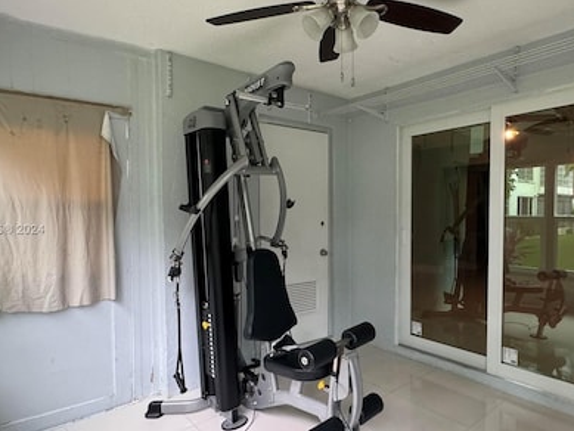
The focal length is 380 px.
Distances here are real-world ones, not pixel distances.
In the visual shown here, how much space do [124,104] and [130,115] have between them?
9cm

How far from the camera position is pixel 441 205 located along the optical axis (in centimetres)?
321

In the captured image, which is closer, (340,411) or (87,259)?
(340,411)

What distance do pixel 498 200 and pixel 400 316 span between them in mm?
1417

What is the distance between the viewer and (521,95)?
2.53 metres

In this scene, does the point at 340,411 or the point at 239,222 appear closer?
the point at 340,411

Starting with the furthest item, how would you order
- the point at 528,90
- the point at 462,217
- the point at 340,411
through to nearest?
the point at 462,217, the point at 528,90, the point at 340,411

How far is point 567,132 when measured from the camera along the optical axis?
236 cm

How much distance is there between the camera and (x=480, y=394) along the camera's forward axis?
2.59 m

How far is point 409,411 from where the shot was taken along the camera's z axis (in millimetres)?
2421

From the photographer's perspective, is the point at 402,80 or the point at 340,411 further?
the point at 402,80

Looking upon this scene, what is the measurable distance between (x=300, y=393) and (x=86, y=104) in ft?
7.64

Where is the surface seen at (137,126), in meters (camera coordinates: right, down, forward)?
(-1.02, -0.62, 2.80)

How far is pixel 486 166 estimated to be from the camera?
2822 mm

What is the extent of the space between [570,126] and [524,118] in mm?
306

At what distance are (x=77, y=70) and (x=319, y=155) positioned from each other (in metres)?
2.01

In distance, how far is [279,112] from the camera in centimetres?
342

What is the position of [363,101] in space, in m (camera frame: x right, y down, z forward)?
(0.73, -1.05, 3.43)

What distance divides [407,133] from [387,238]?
3.28 ft

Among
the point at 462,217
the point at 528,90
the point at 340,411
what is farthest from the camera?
the point at 462,217

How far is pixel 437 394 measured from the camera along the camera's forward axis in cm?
263

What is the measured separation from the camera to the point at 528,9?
2.03 m

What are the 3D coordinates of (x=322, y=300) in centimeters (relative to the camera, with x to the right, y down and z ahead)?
(38, 86, 371)
